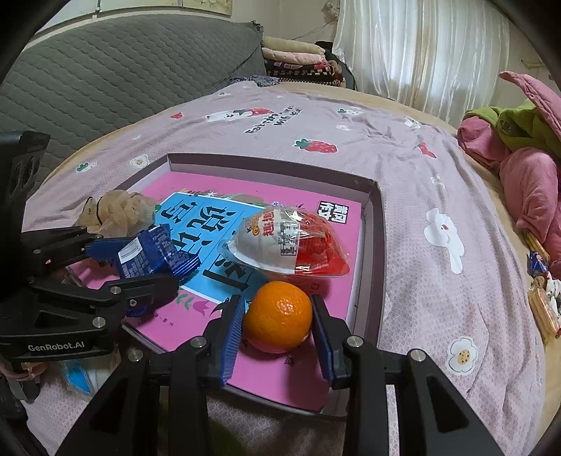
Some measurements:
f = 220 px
[request] What depth would a depth sensor at the camera report for the spot at pixel (440,110) in inches?
[reply] approximately 62.3 inches
[request] What depth would a depth sensor at the camera report for the spot at pixel (410,328) in inches?
[reply] approximately 5.0 inches
[request] What depth would a depth sensor at the camera report for the spot at pixel (254,327) in inches?
[reply] approximately 3.8 inches
